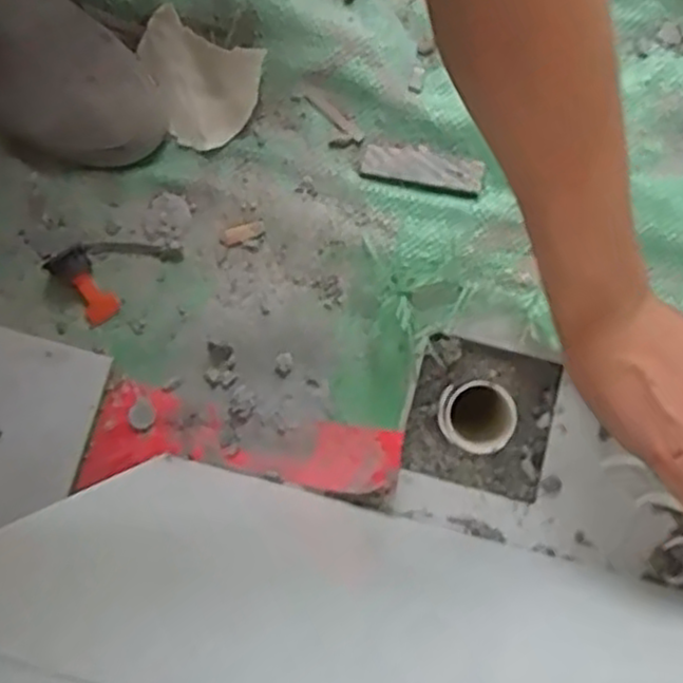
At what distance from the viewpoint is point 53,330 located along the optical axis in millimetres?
595

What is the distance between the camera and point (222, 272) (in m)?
0.584

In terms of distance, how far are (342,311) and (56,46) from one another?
0.278 meters

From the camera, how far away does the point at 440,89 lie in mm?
560

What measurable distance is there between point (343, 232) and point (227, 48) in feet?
0.553

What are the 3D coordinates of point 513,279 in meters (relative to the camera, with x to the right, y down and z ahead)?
(0.126, -0.047, 0.556)

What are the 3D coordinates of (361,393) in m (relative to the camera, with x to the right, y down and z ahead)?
(0.016, 0.034, 0.569)

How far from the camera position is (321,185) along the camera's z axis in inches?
22.52

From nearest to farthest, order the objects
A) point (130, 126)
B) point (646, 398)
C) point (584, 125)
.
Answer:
1. point (584, 125)
2. point (646, 398)
3. point (130, 126)

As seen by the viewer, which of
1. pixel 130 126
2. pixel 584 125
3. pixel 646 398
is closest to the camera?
pixel 584 125

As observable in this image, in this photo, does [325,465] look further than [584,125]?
Yes

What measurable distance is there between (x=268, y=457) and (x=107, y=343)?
0.145 meters

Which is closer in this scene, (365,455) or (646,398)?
(646,398)

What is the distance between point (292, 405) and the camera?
0.577m

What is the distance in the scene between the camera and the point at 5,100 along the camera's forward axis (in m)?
0.560

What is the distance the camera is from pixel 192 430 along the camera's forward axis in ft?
1.918

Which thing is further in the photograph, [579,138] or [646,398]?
[646,398]

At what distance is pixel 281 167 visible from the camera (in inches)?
22.59

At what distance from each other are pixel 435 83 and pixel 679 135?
19.0cm

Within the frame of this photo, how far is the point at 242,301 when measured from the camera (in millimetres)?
581

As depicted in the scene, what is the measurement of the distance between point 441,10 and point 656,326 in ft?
0.730

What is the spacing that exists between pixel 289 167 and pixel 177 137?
9.0 cm

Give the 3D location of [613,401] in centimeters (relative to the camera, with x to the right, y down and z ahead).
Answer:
(15.7, 3.3, 44.4)
